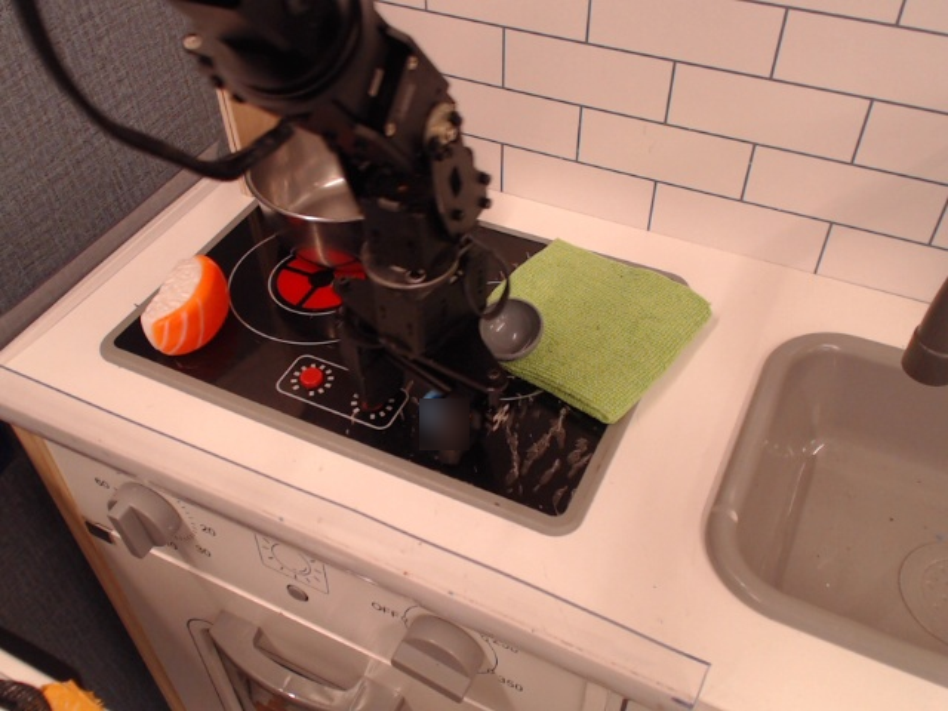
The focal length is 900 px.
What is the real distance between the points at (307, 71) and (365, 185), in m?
0.103
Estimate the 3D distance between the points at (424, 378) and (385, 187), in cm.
10.4
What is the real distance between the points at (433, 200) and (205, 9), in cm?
12.3
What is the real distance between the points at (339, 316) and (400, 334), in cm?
5.7
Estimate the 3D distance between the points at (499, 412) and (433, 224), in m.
0.093
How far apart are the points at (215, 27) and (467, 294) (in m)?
0.184
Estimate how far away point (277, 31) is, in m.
0.228
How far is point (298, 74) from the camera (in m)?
0.245
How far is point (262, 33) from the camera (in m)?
0.229
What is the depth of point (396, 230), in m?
0.351
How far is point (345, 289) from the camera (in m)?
0.424
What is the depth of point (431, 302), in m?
0.379
